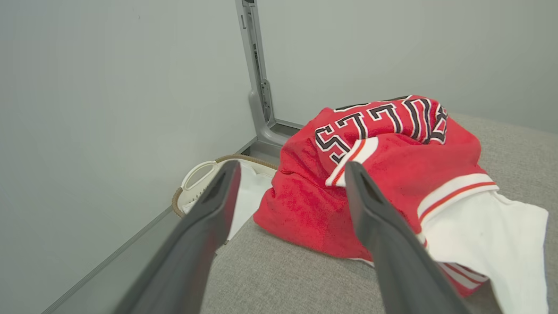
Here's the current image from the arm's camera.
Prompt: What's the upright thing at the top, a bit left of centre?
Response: A grey metal post with slots

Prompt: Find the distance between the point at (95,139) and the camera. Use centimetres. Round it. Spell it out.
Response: Fifty-one centimetres

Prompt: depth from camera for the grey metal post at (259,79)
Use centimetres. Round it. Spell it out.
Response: Ninety centimetres

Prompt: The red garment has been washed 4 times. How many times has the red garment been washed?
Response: The red garment has been washed 4 times.

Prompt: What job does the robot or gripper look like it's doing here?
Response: It looks like it's handling clothing, with the gripper reaching toward a crumpled garment.

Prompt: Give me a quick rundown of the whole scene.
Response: A crumpled red and white garment with bold lettering lies on a grey textured surface, with two dark gripper fingers in the foreground. Behind it is a slotted metal post against pale grey panels. A white item with a tan-edged loop sits to the left of the garment.

